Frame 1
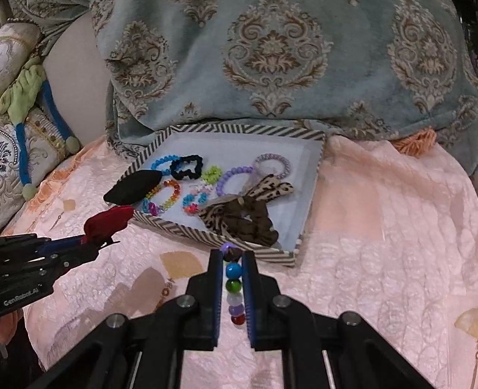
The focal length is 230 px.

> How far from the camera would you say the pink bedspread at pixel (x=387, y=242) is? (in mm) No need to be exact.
226 millimeters
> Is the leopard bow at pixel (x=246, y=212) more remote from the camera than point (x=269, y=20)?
nope
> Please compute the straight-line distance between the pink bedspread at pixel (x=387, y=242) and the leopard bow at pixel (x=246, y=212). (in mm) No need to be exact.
182 millimeters
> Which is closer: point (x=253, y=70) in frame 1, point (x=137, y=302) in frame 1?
point (x=137, y=302) in frame 1
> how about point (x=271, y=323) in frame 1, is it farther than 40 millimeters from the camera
yep
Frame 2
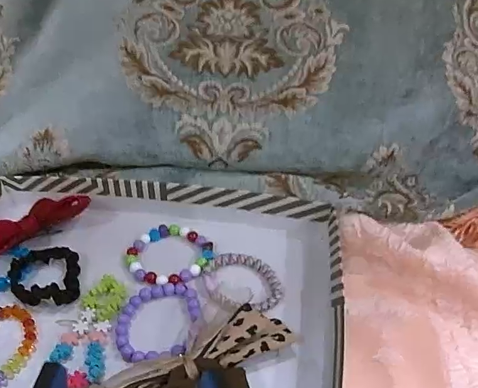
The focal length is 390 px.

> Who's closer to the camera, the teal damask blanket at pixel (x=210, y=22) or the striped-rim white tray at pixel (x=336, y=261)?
the striped-rim white tray
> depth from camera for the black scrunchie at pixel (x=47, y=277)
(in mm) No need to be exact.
280 millimeters
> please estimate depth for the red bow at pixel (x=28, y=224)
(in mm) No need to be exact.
298 millimeters
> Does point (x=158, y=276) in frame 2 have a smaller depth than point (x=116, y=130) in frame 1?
yep
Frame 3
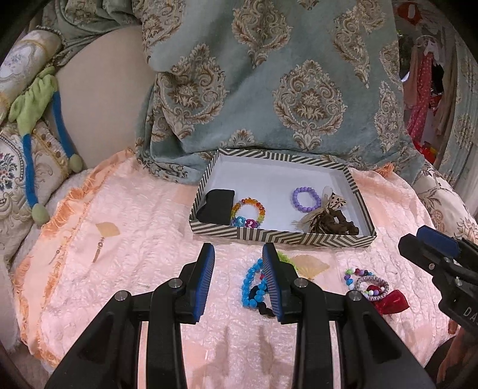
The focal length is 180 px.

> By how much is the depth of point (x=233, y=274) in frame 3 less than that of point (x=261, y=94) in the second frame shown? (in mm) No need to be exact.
103 millimeters
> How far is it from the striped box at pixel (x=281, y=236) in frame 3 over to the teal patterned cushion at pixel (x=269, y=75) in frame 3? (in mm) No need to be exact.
394 millimeters
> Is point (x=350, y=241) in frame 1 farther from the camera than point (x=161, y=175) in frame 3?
nope
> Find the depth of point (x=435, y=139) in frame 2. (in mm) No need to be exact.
365 millimeters
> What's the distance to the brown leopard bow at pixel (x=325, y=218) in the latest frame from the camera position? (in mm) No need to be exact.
296 millimeters
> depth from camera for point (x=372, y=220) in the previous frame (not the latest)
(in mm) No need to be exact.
320 millimeters
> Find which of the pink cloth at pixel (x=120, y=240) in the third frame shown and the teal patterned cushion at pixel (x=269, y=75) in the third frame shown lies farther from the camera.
the teal patterned cushion
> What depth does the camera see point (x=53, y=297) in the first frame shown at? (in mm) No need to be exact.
238 millimeters
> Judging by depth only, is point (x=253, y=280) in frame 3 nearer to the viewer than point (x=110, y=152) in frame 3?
yep
